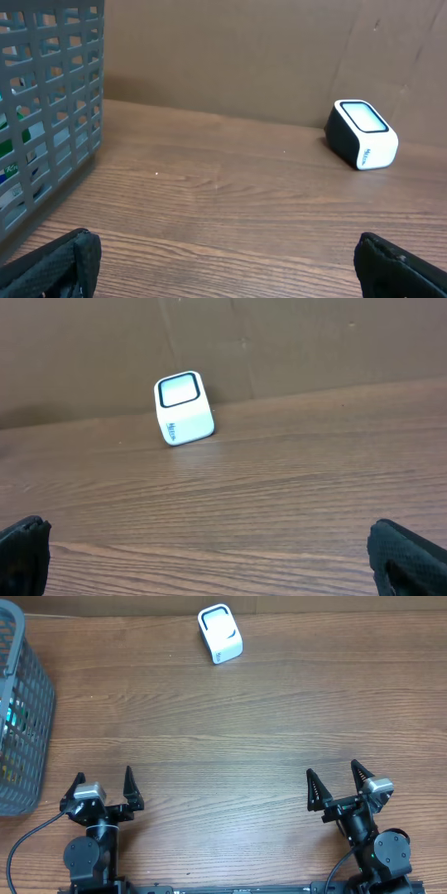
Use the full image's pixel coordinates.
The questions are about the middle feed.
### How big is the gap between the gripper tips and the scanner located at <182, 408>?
The separation between the fingertips and the scanner located at <182, 408> measures 44.5 centimeters.

